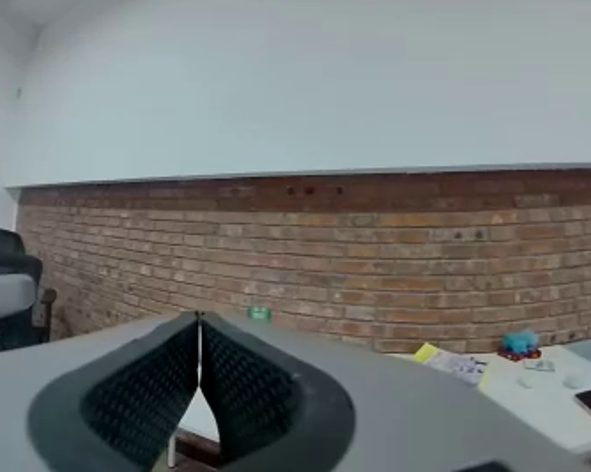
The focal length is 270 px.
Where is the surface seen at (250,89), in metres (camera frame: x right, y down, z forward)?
(-0.160, -0.609, 1.006)

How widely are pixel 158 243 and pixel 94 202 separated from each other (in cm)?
58.5

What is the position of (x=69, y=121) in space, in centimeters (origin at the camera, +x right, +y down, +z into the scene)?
(-142.2, -72.5, 120.2)

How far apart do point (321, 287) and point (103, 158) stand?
126.7 centimetres

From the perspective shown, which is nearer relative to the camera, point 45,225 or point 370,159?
point 370,159

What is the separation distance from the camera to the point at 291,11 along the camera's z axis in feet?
3.198

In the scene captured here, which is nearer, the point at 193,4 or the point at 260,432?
the point at 260,432

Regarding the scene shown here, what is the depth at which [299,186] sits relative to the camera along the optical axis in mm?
1120

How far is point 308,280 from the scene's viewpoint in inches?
43.68

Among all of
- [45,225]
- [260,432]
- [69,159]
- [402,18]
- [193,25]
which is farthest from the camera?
[45,225]

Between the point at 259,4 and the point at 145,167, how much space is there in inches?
38.66

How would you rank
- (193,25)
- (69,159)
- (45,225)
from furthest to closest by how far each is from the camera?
(45,225) → (69,159) → (193,25)

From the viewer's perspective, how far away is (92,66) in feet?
3.874

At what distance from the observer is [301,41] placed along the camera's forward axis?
969 mm

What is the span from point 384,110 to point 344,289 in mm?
671

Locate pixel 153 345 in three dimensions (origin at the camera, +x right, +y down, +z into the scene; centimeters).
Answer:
(-4.2, 3.6, 7.4)

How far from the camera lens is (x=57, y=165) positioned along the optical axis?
3.978 ft

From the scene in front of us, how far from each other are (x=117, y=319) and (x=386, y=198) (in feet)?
4.791

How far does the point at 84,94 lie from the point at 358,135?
65.31 inches

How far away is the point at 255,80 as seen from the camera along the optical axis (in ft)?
3.290

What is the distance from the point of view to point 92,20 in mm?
1206

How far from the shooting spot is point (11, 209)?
57.31 inches

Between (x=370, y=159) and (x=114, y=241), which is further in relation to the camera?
(x=114, y=241)
